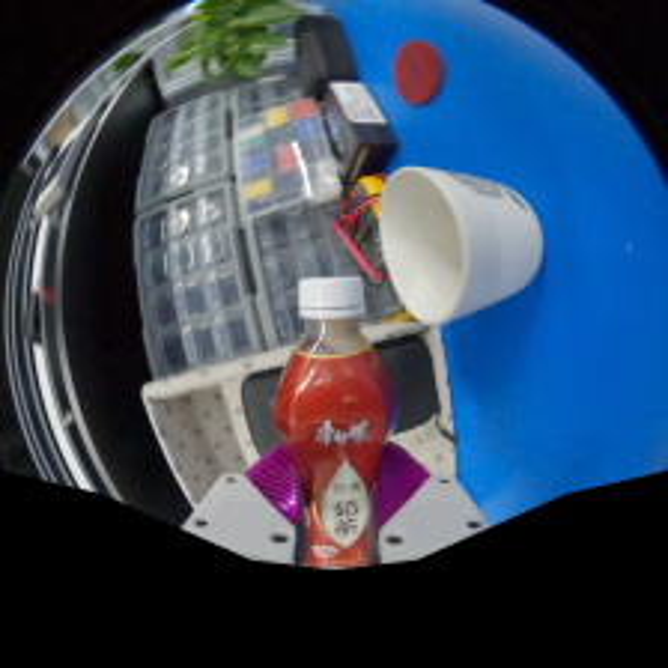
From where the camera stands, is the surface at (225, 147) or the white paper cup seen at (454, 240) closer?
The white paper cup seen at (454, 240)

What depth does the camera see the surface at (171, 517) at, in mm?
293 mm

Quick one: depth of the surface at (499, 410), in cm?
20.2 cm

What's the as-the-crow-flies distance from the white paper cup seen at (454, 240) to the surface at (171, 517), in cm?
55.4 cm

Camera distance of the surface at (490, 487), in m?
0.219 m

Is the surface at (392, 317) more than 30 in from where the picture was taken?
Nope

